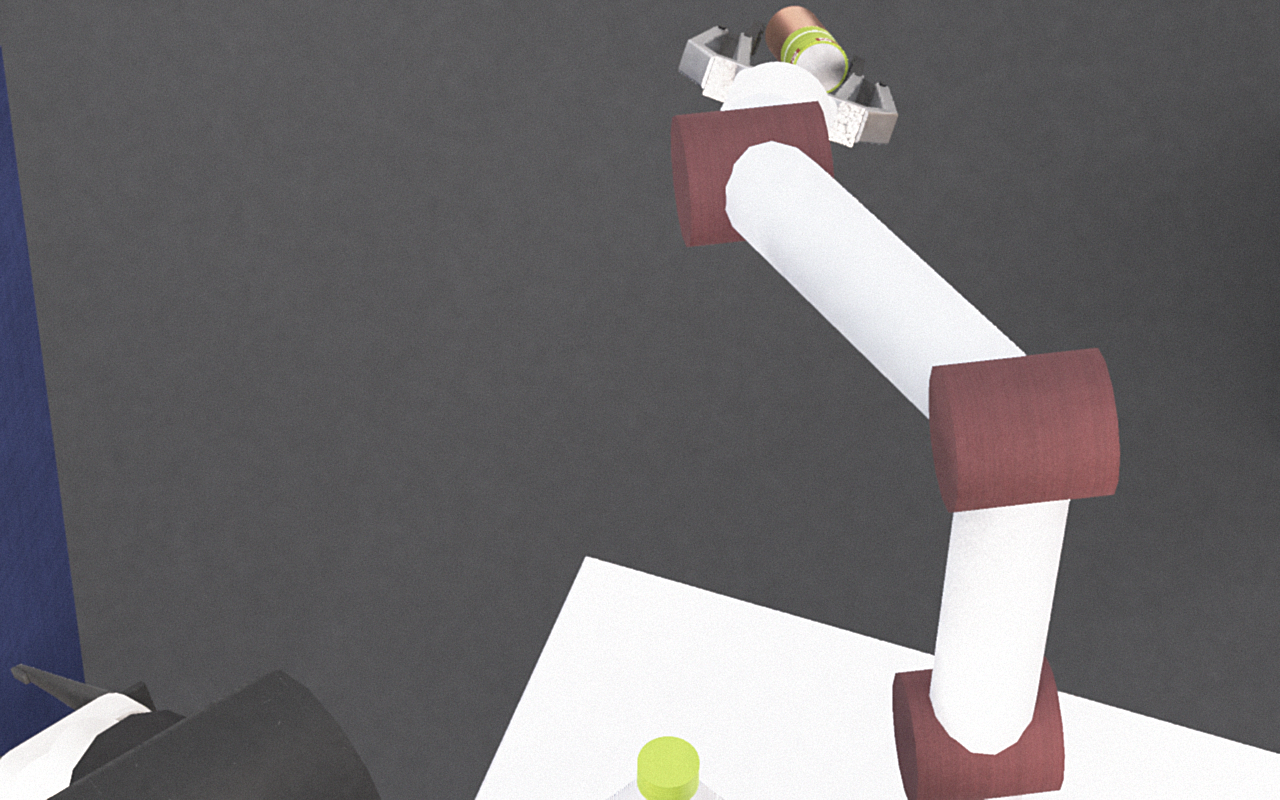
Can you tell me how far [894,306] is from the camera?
91.04 inches

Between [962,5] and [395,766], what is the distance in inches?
36.15

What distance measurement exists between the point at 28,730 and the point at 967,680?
2.690 feet

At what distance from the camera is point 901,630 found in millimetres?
3703

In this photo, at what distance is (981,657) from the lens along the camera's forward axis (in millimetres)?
2346

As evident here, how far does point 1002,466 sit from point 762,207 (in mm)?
295

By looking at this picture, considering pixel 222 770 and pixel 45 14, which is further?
pixel 45 14

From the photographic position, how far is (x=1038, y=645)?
2.354m

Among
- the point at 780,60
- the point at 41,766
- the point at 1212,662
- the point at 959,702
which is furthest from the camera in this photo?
the point at 1212,662

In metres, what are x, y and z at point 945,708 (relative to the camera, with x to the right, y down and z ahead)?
(0.152, 0.153, 2.401)

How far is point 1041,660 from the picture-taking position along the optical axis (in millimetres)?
2373

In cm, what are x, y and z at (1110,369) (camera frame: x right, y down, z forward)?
(37.6, -2.4, 387.1)

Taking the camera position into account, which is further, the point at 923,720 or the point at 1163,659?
the point at 1163,659

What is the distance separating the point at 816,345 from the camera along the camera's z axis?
388.4cm

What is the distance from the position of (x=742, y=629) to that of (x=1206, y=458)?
1152 millimetres

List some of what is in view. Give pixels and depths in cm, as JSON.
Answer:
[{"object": "battery", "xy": [806, 46], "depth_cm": 275.6}]

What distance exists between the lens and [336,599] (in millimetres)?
3716

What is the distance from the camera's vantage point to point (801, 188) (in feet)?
7.982
